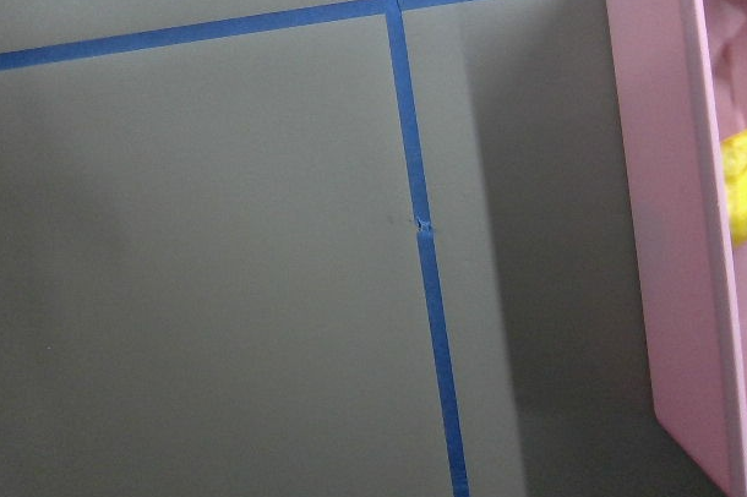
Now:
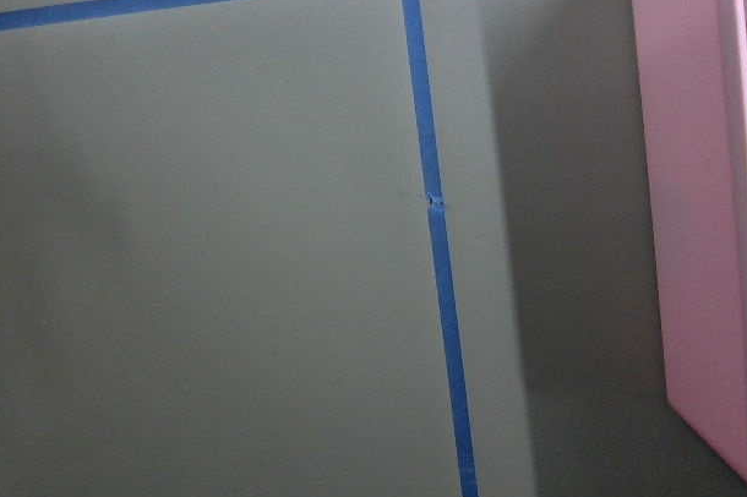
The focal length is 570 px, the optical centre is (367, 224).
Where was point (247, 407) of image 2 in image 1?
[246, 427]
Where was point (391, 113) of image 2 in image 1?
[379, 141]
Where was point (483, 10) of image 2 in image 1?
[466, 41]
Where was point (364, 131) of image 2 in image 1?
[354, 159]
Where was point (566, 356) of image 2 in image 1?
[554, 373]
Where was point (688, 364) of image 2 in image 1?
[672, 380]
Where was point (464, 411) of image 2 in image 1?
[456, 428]
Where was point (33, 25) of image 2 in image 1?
[36, 63]
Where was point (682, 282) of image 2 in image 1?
[663, 300]
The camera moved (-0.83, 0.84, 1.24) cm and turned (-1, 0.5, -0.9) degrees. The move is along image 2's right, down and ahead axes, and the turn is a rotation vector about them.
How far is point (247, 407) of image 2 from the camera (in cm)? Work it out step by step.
Match in image 1: (246, 427)
Lens distortion: small
Without the rotation = (246, 427) rotated by (1, -0.5, 0.9) degrees = (238, 414)
Disparity in x = 238 − 247 = -9 px, too small to triangulate
Depth ≈ 34.7 cm
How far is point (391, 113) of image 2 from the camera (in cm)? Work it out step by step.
Match in image 1: (379, 141)
Lens distortion: small
Without the rotation = (379, 141) rotated by (1, -0.5, 0.9) degrees = (375, 131)
Disparity in y = 131 − 113 = 18 px
Pixels from centre = 131 − 224 = -93 px
Depth = (focal length × move down − pixels from centre × move ahead) ÷ disparity = (570 × 0.84 − (-93) × 1.24) ÷ 18 = (478.8 − (-115.32)) ÷ 18 = 594.12 ÷ 18 = 33.0 cm
